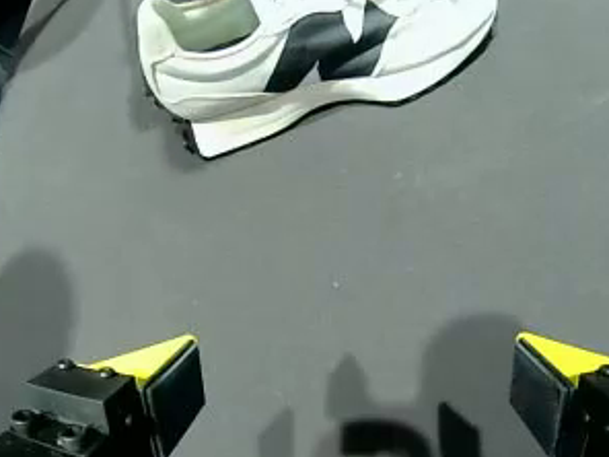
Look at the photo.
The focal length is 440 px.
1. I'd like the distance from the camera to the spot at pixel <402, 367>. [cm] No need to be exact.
About 25 centimetres.
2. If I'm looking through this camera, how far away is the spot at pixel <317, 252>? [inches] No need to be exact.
11 inches or so.
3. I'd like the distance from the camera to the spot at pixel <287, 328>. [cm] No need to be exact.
The spot at pixel <287, 328> sits about 27 centimetres away.
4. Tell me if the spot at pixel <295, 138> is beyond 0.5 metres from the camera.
no
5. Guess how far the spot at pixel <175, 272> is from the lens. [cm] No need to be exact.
I'd say 31 centimetres.
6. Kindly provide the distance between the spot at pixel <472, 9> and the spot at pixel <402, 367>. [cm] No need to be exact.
27 centimetres
